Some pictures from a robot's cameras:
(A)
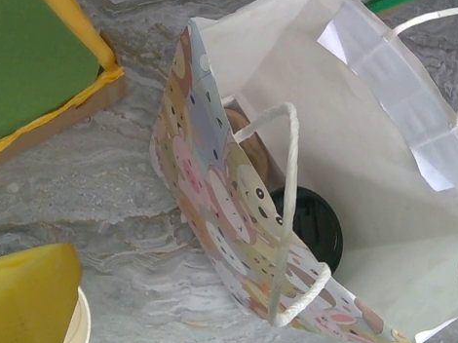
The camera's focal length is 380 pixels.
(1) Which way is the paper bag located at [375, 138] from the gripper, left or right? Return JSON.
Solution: {"answer": "right"}
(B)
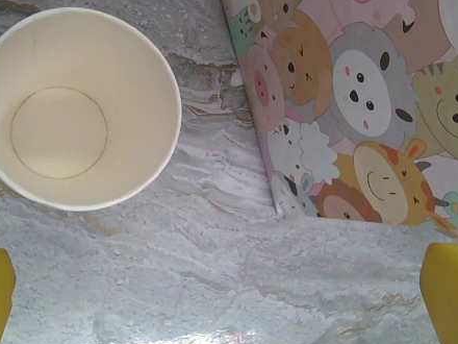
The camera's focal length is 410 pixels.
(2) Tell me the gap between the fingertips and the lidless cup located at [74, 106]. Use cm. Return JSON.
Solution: {"answer_cm": 20.8}
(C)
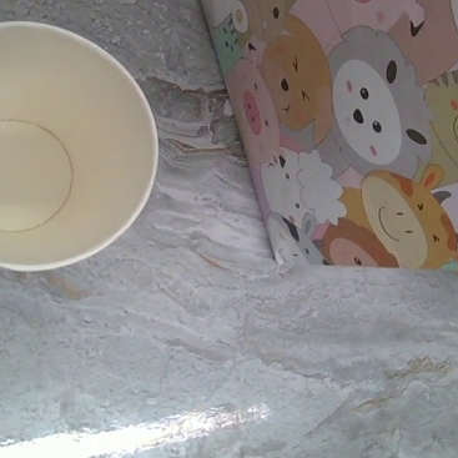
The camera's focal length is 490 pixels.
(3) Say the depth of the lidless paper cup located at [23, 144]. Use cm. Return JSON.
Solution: {"answer_cm": 26.7}
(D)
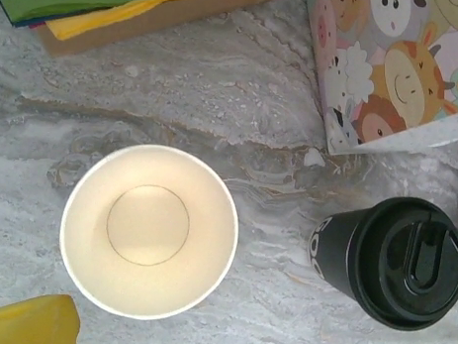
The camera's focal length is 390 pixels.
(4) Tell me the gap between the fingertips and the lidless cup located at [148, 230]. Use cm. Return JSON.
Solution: {"answer_cm": 22.3}
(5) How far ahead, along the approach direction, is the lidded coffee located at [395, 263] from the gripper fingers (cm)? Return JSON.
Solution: {"answer_cm": 12.8}
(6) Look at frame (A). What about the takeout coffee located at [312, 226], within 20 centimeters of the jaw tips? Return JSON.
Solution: {"answer": false}
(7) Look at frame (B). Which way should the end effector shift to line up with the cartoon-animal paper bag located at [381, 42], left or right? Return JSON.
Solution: {"answer": "right"}
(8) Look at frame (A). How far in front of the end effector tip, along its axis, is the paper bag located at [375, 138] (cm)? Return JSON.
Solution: {"answer_cm": 20.6}
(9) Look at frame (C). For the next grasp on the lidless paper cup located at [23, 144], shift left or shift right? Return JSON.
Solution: {"answer": "left"}
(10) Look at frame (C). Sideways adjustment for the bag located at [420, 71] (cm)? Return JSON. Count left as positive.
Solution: {"left_cm": -7.8}
